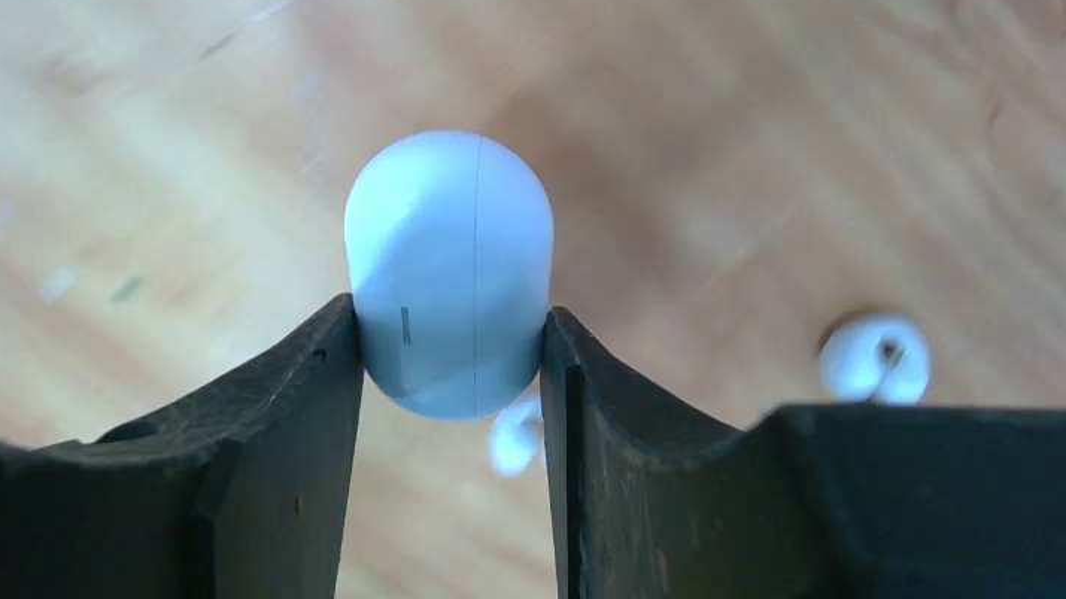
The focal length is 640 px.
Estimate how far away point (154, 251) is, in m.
0.19
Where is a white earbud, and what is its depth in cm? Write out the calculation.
Pixel: (877, 367)
Edge pixels: (820, 359), (929, 359)
Apparent span = 929 - 820 = 109 px
Physical span: about 2.8 cm
Depth = focal length * physical span / apparent span = 640 * 2.8 / 109 = 16.4 cm
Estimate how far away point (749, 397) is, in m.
0.19
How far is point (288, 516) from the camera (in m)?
0.09
